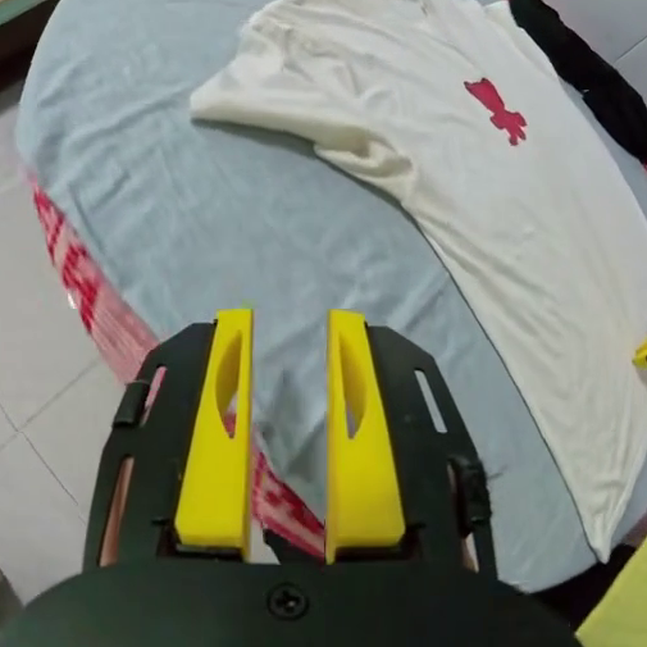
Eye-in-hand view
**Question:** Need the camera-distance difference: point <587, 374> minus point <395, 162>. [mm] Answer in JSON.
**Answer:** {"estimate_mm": 79}

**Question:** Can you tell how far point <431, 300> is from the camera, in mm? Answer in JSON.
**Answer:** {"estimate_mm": 327}

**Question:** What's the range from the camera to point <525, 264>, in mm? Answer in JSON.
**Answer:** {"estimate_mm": 388}

